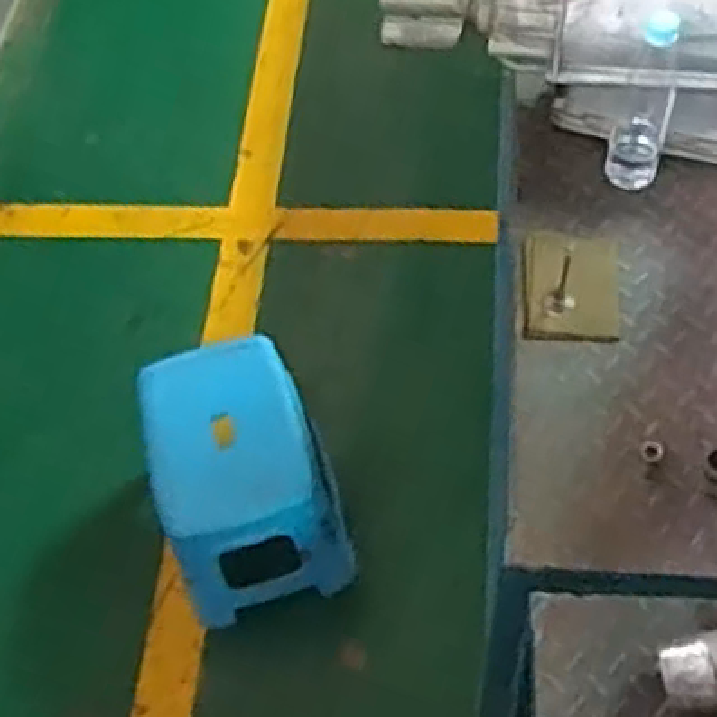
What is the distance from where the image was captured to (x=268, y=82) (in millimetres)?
2280

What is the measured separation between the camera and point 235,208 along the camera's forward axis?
2.104 metres

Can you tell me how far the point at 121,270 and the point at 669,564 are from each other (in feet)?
4.184

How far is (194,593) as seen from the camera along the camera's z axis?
5.299 ft

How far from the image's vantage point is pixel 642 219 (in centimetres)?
122.7

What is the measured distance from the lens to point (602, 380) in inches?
43.48

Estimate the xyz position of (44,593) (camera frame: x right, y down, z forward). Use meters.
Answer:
(-0.524, 0.392, 1.728)

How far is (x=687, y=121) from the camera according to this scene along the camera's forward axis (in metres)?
1.247

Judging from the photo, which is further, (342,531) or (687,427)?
(342,531)

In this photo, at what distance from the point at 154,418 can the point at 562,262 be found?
675 mm

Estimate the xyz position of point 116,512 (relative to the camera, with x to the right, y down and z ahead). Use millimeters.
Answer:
(-416, 264, 1781)

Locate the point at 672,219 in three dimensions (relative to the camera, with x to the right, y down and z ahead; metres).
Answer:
(0.372, -0.164, 1.227)

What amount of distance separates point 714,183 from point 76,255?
1.178 metres

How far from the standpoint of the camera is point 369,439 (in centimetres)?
188.8

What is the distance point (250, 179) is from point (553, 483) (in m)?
1.292

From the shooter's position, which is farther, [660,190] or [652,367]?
[660,190]

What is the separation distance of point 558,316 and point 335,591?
71.9cm

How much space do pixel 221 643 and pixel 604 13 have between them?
1.087m

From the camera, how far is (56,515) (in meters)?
1.785

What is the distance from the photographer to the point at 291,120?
2.214 meters

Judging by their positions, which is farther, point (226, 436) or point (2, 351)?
point (2, 351)

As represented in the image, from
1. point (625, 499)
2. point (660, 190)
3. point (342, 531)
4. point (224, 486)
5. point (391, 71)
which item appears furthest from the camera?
point (391, 71)

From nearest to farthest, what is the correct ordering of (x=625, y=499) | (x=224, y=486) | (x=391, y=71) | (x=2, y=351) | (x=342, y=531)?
(x=625, y=499) < (x=224, y=486) < (x=342, y=531) < (x=2, y=351) < (x=391, y=71)
